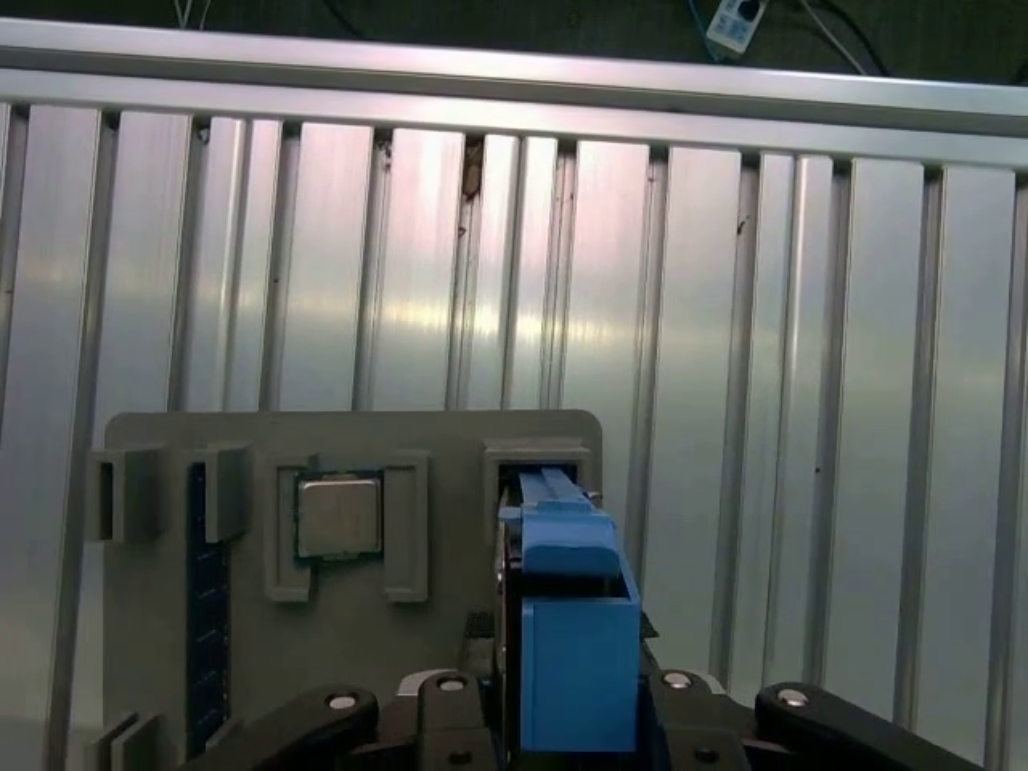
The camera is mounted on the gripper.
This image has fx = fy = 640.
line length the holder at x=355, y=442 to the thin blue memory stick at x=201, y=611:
3.4 inches
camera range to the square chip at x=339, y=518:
9.8 inches
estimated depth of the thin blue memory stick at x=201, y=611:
9.6 inches
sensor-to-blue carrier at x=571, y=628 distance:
4.4 inches
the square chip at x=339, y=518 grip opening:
1.3 inches
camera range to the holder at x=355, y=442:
10.2 inches
